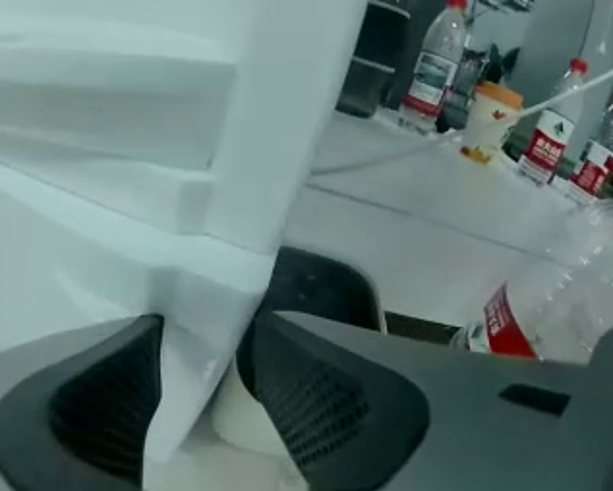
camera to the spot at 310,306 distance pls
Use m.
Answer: 0.47 m
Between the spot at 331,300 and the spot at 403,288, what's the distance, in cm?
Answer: 16 cm
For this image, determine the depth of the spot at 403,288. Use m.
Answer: 0.57 m
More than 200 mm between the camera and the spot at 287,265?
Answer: yes
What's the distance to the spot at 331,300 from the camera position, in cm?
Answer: 48 cm
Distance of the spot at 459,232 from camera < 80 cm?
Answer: yes
